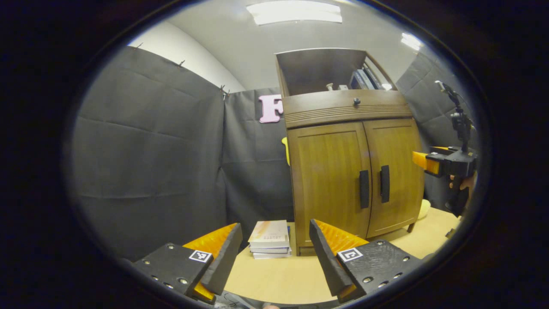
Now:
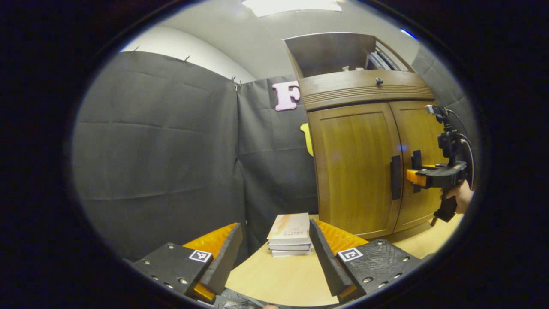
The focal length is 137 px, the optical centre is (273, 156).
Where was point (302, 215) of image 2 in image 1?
[280, 222]
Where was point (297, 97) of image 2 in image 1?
[280, 110]
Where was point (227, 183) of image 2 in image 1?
[210, 190]
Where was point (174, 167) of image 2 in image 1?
[161, 171]
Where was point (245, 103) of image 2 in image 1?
[231, 113]
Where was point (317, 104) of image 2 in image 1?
[297, 122]
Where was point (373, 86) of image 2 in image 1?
[350, 107]
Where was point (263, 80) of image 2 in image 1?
[251, 91]
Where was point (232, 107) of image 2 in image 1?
[218, 116]
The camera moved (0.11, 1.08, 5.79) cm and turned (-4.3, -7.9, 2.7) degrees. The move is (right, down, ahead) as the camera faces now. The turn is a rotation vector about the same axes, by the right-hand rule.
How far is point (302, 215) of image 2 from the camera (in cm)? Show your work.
Same point in image 1: (280, 222)
Lens distortion: too large to triangulate
Depth ≈ 68.1 cm
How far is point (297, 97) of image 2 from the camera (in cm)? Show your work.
Same point in image 1: (280, 110)
Lens distortion: too large to triangulate
Depth ≈ 103.0 cm
